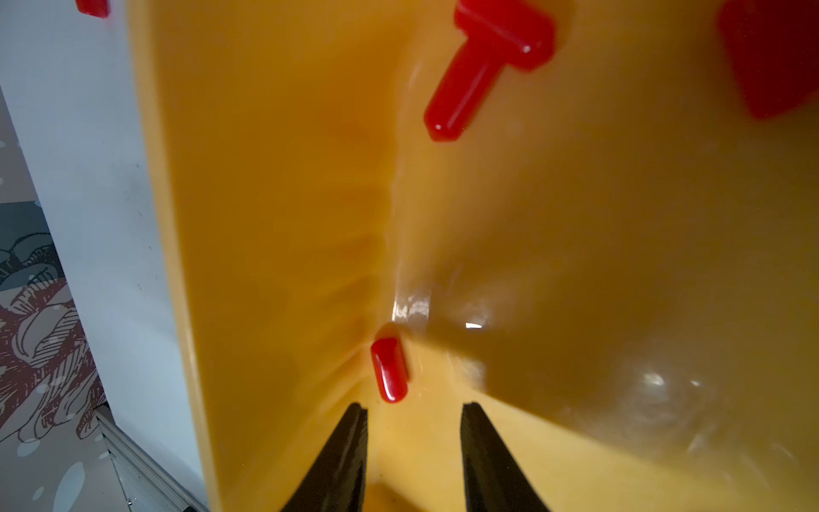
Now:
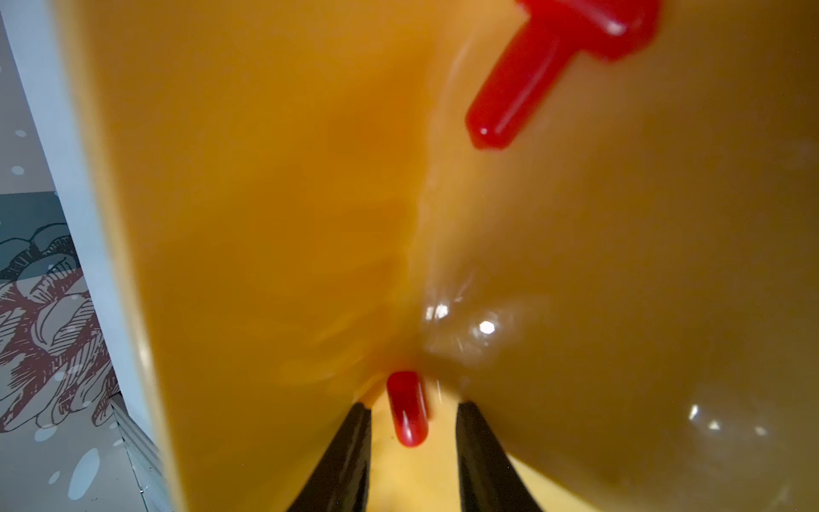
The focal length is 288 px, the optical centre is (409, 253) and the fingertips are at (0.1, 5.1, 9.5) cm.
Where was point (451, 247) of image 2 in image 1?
[421, 226]
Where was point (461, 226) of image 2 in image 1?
[428, 207]
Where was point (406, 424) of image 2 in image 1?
[388, 382]
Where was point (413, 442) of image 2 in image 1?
[395, 398]
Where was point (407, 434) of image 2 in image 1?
[389, 390]
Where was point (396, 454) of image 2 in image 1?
[383, 416]
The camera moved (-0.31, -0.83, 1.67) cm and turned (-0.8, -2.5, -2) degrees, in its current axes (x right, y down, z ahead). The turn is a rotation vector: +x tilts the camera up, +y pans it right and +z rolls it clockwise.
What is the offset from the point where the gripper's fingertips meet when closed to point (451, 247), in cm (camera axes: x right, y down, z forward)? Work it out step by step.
Same point in image 1: (421, 226)
Lens distortion: small
Corrected for the turn = (421, 226) rotated by (0.8, 2.5, 2) degrees = (435, 223)
Disparity in y = 223 - 247 = -24 px
Pixels from centre = 223 - 253 = -30 px
Depth = (focal length × move down - pixels from centre × move ahead) / disparity = (288 × (-0.83) - (-30) × 1.67) / (-24) = (-239.04 - (-50.1)) / (-24) = -188.94 / (-24) = 7.9 cm
Right of the camera = (x - centre x) × depth / focal length = (451 - 409) × 7.9 / 288 = 1.2 cm
Down from the camera = (y - centre y) × depth / focal length = (247 - 253) × 7.9 / 288 = -0.2 cm
From the fingertips = (right, down, depth) - fingertips = (1.2, -0.2, 7.9) - (0.1, 5.1, 9.5) = (1.1, -5.3, -1.6) cm
Between the fingers? no
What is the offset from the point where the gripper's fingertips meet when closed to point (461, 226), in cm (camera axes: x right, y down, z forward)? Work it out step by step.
Same point in image 1: (428, 207)
Lens distortion: small
Corrected for the turn = (428, 207) rotated by (0.8, 2.5, 2) degrees = (442, 204)
Disparity in y = 204 - 226 = -22 px
Pixels from centre = 204 - 253 = -49 px
Depth = (focal length × move down - pixels from centre × move ahead) / disparity = (288 × (-0.83) - (-49) × 1.67) / (-22) = (-239.04 - (-81.83)) / (-22) = -157.21 / (-22) = 7.1 cm
Right of the camera = (x - centre x) × depth / focal length = (461 - 409) × 7.1 / 288 = 1.3 cm
Down from the camera = (y - centre y) × depth / focal length = (226 - 253) × 7.1 / 288 = -0.7 cm
From the fingertips = (right, down, depth) - fingertips = (1.3, -0.7, 7.1) - (0.1, 5.1, 9.5) = (1.2, -5.8, -2.4) cm
Between the fingers? no
